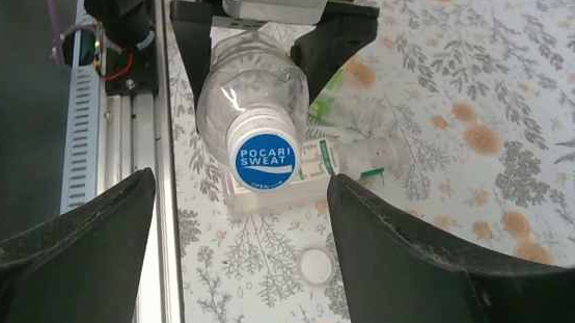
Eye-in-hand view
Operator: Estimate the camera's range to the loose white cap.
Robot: 43.0 centimetres.
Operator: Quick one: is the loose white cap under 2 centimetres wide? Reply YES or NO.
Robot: NO.
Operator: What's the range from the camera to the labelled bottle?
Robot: 42.9 centimetres.
